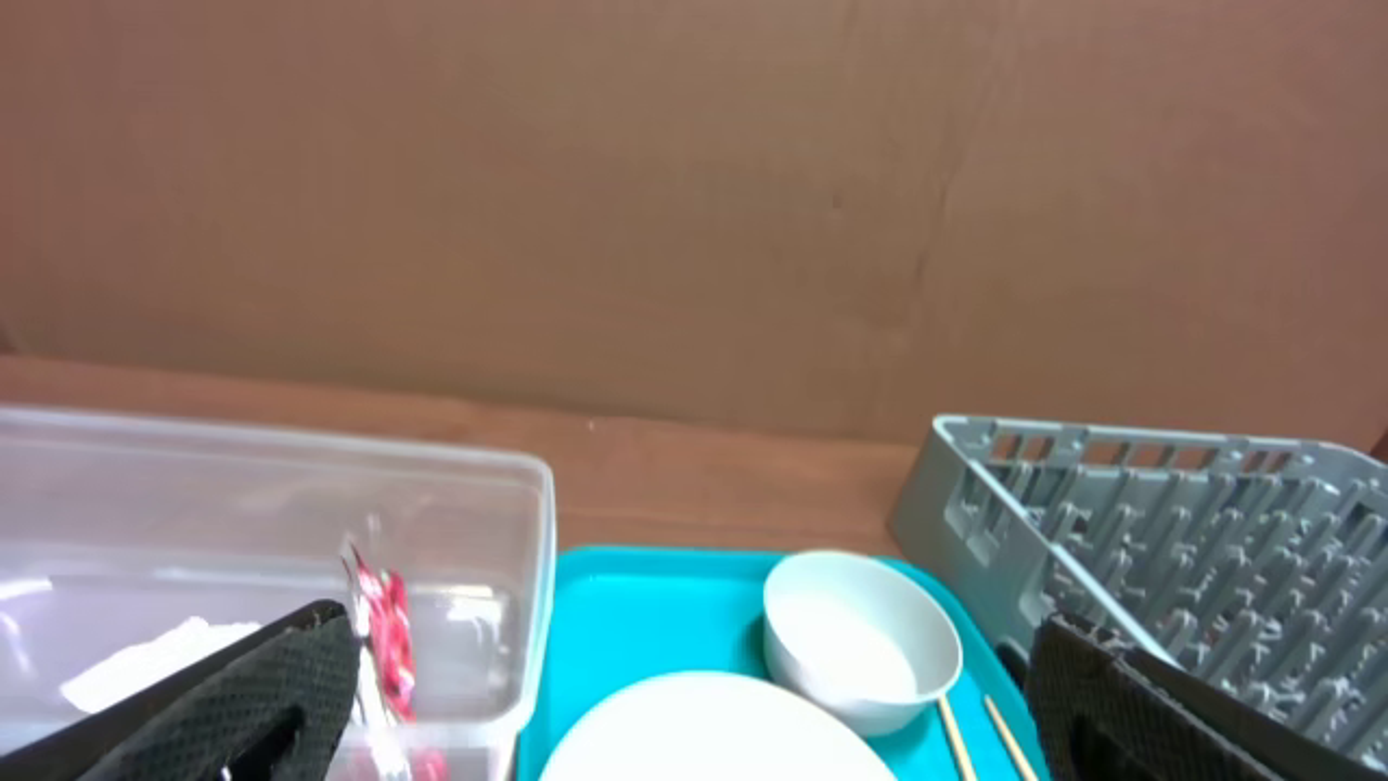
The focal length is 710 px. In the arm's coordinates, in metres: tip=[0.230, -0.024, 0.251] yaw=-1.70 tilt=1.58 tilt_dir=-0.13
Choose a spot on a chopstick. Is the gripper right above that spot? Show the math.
Chopstick: pixel (1009, 740)
Going straight down, the gripper lands: below the picture
Error right in the picture: about 0.244 m
Error up in the picture: about 0.211 m
Picture right, in the arm's axes = (cos(yaw), sin(yaw)) = (cos(-1.70), sin(-1.70)) = (-0.129, -0.992)
Picture up, in the arm's axes = (-sin(yaw), cos(yaw)) = (0.992, -0.129)
Move = error right * picture right + error up * picture up = 0.244 * (-0.129, -0.992) + 0.211 * (0.992, -0.129) = (0.178, -0.269) m
New position = tip + move = (0.230, -0.024) + (0.178, -0.269) = (0.408, -0.293) m
Length of the move = sqrt(0.178^2 + (-0.269)^2) = 0.323 m
Lined up (within 0.02 m)? 0.323 >= 0.02, so no
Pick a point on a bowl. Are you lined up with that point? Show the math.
Bowl: pixel (859, 638)
Going straight down, the gripper lands: below the picture
Error right in the picture: about 0.163 m
Error up in the picture: about 0.273 m
Picture right, in the arm's axes = (cos(yaw), sin(yaw)) = (cos(-1.70), sin(-1.70)) = (-0.129, -0.992)
Picture up, in the arm's axes = (-sin(yaw), cos(yaw)) = (0.992, -0.129)
Move = error right * picture right + error up * picture up = 0.163 * (-0.129, -0.992) + 0.273 * (0.992, -0.129) = (0.250, -0.197) m
New position = tip + move = (0.230, -0.024) + (0.250, -0.197) = (0.480, -0.221) m
Length of the move = sqrt(0.250^2 + (-0.197)^2) = 0.318 m
Lined up (within 0.02 m)? 0.318 >= 0.02, so no
